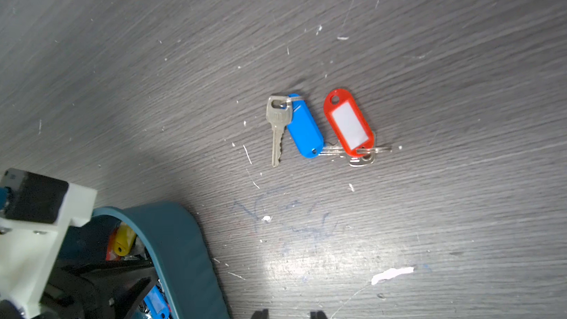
Query: Would the red-tagged key at (345, 117) be too wide for fingers opened to 1 cm?
a: Yes b: No
Result: a
Query: If the fingers spread to 0.8 cm, is the blue tag at (304, 130) too wide for them?
a: Yes b: No
Result: a
Query: What displacement of the red-tagged key at (345, 117), in camera-frame left/right, up/down and forward/back, would make it coincide with the blue tag at (304, 130)?
a: right 3 cm, down 1 cm, forward 1 cm b: left 3 cm, down 1 cm, forward 1 cm
Result: b
